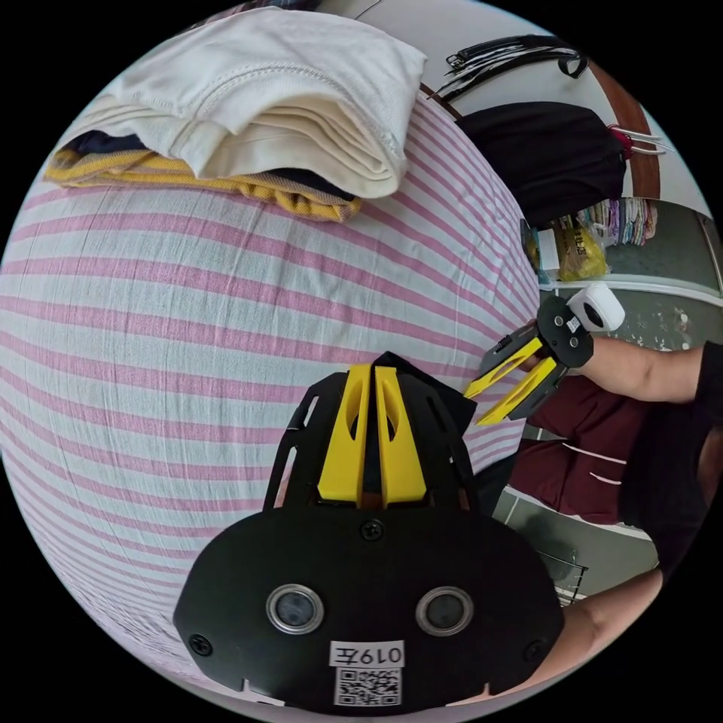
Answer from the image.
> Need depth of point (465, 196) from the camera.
Maybe 28.8 centimeters.
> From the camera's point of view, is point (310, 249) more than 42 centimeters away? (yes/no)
No
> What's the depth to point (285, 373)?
It's about 19.2 centimeters away.
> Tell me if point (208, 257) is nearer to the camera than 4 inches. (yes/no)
No
